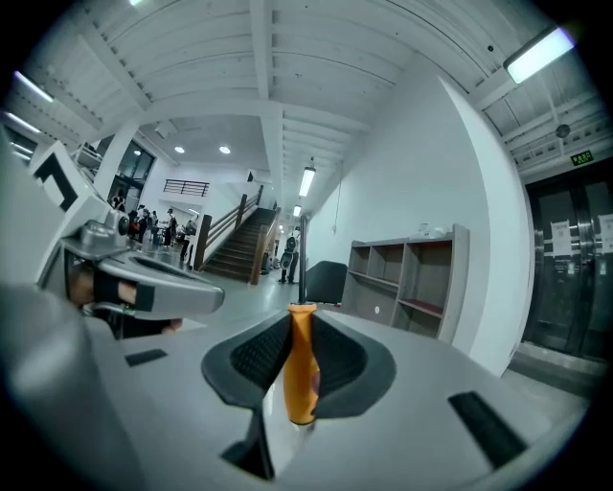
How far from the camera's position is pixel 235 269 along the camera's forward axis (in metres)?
3.05

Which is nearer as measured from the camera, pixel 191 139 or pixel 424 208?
pixel 424 208

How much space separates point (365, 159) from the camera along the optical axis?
4.673ft

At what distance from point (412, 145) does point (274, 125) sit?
65.08 inches

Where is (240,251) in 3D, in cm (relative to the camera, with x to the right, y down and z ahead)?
(-170.9, 23.8, 353.0)

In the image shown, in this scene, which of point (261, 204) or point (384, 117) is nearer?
point (384, 117)

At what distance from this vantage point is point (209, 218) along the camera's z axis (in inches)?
112.50

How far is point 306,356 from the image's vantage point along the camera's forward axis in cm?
9.6

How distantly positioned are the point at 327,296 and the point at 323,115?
1.95 m

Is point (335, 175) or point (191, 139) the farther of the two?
point (191, 139)

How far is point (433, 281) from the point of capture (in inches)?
20.53

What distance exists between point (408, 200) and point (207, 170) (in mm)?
7138

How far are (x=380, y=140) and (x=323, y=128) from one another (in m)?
0.98

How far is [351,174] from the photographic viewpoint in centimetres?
179.7

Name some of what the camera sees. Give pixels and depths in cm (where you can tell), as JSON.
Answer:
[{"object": "staircase", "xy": [230, 244], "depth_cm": 373.4}, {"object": "shaft", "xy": [302, 259]}]

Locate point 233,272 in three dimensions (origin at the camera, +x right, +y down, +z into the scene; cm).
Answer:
(-161.2, 66.3, 291.7)

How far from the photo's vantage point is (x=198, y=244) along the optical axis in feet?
8.97

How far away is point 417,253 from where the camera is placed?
0.61 m
